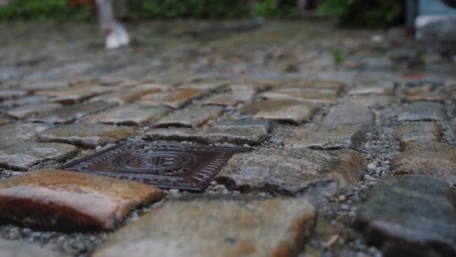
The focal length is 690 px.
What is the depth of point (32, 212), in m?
0.72
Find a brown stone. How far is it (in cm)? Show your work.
Position in the image: (294, 171)
Edge pixels: (217, 174), (364, 167)
Apparent span = √((364 − 217)² + (174 − 167)²) = 147 px
Actual span ≈ 16.9 cm
Distance = focal length × actual span ÷ apparent span = 690 × 16.9 ÷ 147 = 79.3 cm
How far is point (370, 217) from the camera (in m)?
0.67
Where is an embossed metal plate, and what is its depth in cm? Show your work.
Position in the image: (159, 164)
Edge pixels: (61, 167), (249, 150)
Apparent span = √((249 − 61)² + (167 − 150)²) = 189 px
Actual span ≈ 23.2 cm
Distance = focal length × actual span ÷ apparent span = 690 × 23.2 ÷ 189 = 84.7 cm
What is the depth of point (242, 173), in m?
0.79
